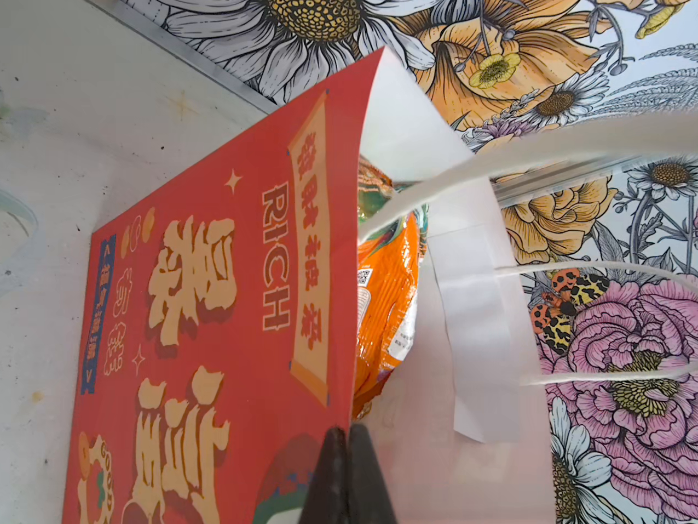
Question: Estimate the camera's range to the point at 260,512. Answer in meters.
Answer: 0.126 meters

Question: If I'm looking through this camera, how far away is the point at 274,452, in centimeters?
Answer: 12.5 centimeters

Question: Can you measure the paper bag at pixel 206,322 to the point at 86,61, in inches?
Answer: 11.2 inches

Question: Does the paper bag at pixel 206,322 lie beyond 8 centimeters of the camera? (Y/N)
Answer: Y

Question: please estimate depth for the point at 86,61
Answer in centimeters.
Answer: 30.9 centimeters

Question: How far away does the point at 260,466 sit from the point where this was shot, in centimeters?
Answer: 12.9 centimeters

